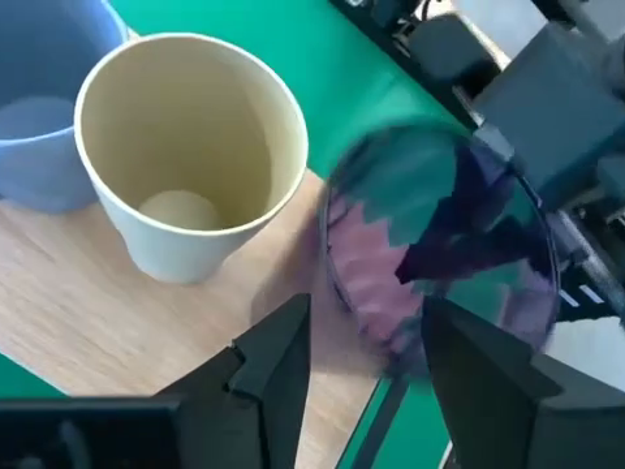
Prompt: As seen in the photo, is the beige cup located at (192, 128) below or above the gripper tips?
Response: Above.

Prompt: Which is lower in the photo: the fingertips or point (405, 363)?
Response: Point (405, 363).

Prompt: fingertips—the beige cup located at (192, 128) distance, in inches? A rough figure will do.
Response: About 5 inches.

